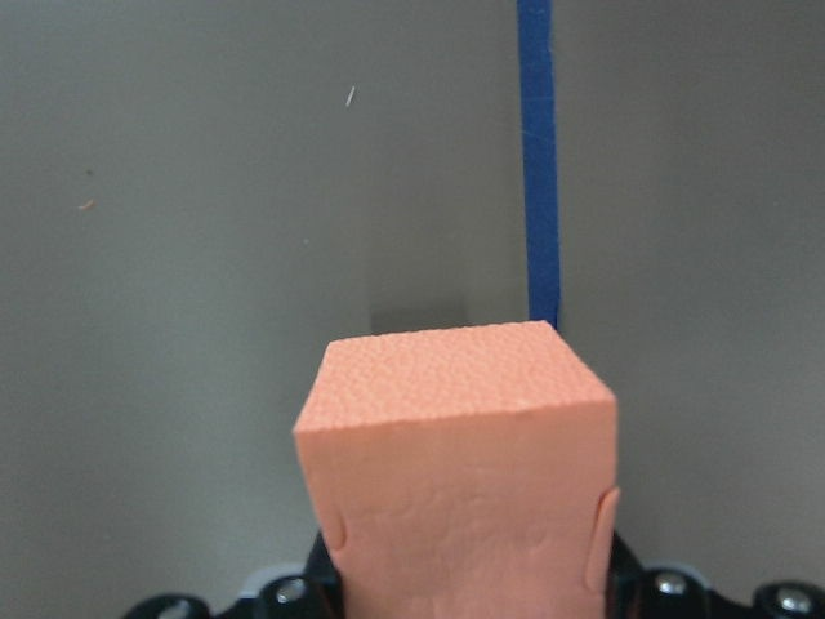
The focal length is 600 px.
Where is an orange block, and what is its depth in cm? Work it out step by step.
Location: (456, 448)
Edges: (303, 470), (614, 470)
Apparent span = 614 - 303 = 311 px
Real span ≈ 6.1 cm
Distance from the camera = focal length * real span / apparent span = 600 * 6.1 / 311 = 11.8 cm
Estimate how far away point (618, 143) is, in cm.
17.9
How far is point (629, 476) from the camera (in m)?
0.193
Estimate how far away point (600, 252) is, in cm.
18.4
